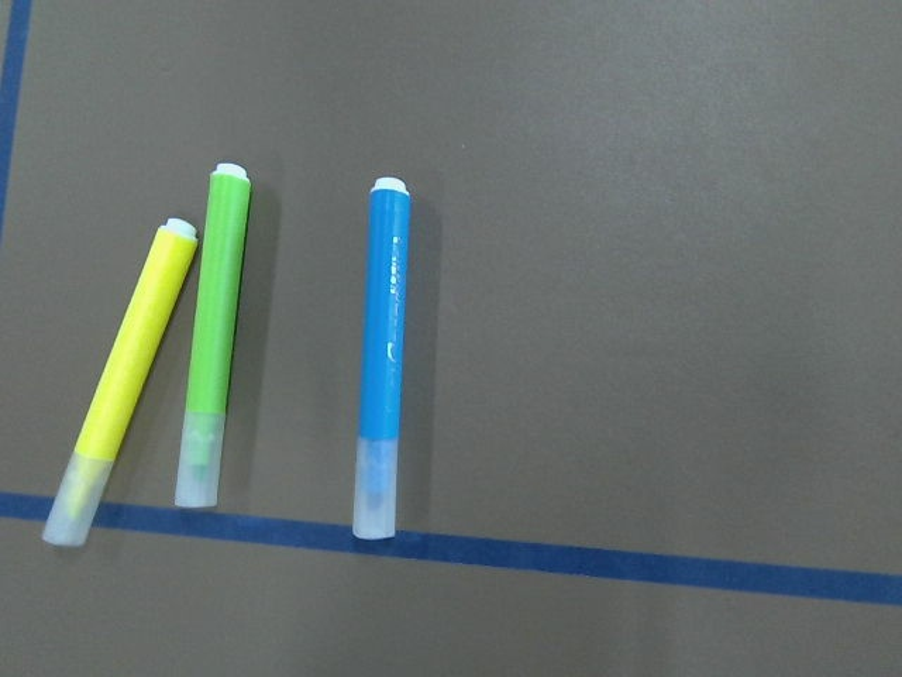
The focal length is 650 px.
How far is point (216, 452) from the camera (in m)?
0.250
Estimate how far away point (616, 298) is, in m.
0.243
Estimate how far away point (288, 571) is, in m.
0.248
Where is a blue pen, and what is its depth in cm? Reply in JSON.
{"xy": [389, 198], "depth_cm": 24.5}
